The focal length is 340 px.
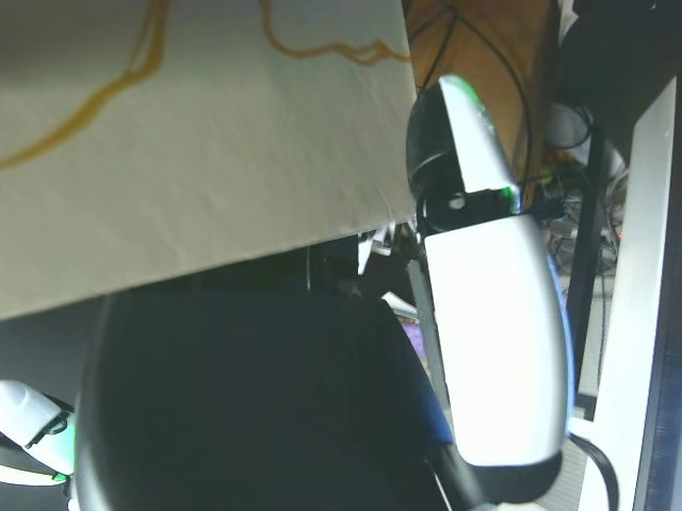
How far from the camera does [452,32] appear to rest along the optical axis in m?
0.514

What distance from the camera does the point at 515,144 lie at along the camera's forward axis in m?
0.459

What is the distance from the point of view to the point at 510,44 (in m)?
0.464

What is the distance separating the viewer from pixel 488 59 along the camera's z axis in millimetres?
474

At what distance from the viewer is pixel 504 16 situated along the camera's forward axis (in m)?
0.467

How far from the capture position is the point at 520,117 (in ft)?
1.515

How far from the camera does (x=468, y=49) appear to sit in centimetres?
49.3

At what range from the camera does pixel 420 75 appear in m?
0.549

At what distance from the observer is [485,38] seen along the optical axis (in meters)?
0.479

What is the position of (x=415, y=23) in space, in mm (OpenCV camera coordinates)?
(126, -436, 569)
